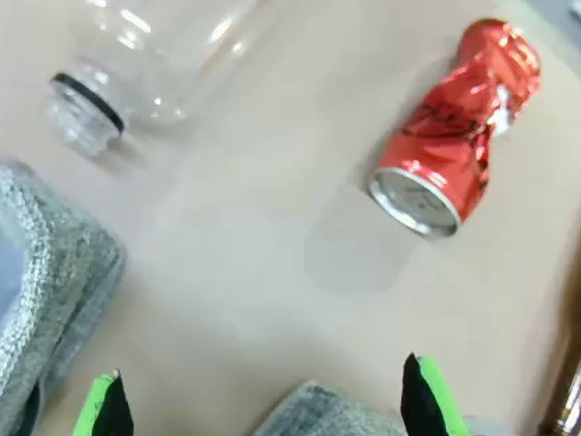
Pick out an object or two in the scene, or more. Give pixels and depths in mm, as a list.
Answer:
- red can (454, 126): 245 mm

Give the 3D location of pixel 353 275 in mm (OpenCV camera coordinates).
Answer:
(33, 29, 260)

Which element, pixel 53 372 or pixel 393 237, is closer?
pixel 53 372

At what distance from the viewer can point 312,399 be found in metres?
0.24

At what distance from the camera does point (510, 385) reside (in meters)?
0.27

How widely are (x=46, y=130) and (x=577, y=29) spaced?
1.63 metres

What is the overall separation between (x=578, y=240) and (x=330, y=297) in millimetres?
176

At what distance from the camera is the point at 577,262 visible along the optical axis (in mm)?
294

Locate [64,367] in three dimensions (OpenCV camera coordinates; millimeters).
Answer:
(-106, 69, 216)

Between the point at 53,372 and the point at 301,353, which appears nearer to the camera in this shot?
the point at 53,372

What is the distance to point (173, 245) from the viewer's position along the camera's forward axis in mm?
244

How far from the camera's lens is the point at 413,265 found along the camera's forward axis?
0.27 meters

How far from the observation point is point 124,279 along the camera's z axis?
0.24 m

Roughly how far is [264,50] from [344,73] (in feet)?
0.15

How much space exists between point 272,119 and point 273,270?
80 millimetres

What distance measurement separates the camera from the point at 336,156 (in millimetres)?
269

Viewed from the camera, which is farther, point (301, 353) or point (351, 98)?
point (351, 98)

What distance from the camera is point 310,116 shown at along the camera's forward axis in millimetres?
271
